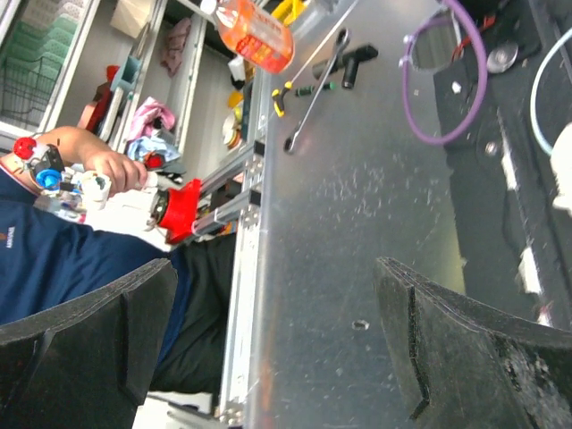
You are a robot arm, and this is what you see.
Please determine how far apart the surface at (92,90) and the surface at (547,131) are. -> around 2.491 metres
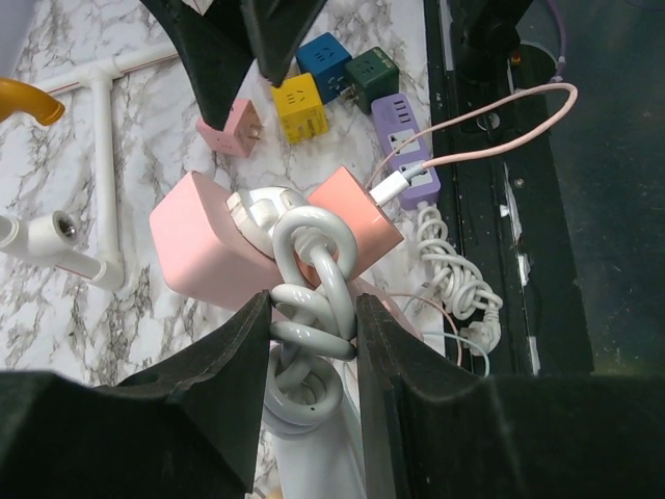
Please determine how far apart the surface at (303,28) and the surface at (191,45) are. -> around 0.104 metres
